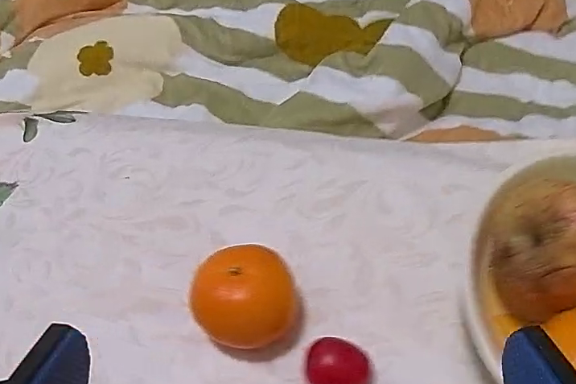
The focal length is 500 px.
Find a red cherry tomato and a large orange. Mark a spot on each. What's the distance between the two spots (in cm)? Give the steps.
Red cherry tomato: at (336, 367), depth ≈ 23.6 cm
Large orange: at (244, 296), depth ≈ 24.4 cm
Difference across the image ≈ 5.8 cm
Depth difference = 24.4 - 23.6 = 0.8 cm
Total distance = √(difference across the image² + depth difference²) = √(5.8² + 0.8²) = 5.9 cm
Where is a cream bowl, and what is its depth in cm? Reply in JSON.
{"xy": [477, 286], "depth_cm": 25.2}
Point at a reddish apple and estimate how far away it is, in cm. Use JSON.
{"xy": [551, 250], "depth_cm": 21.7}
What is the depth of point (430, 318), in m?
0.270
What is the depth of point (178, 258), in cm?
30.9
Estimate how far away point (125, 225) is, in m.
0.330
